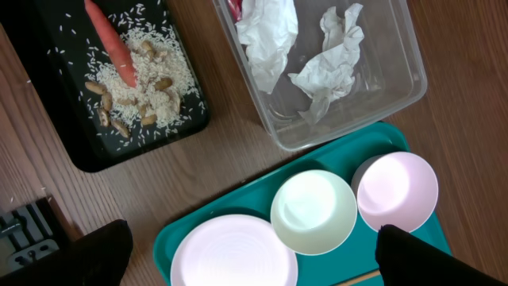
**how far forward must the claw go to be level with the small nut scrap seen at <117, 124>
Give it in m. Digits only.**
0.255

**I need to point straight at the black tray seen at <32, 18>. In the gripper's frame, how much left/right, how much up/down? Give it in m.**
left: 0.286, up: 0.072

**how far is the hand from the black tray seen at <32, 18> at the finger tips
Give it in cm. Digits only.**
41.6

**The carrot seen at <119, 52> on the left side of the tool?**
Yes

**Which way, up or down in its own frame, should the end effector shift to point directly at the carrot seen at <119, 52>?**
up

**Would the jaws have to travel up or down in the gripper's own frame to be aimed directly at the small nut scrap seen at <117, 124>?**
down

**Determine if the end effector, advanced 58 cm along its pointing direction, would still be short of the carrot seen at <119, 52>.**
No

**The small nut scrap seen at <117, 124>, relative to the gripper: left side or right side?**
left

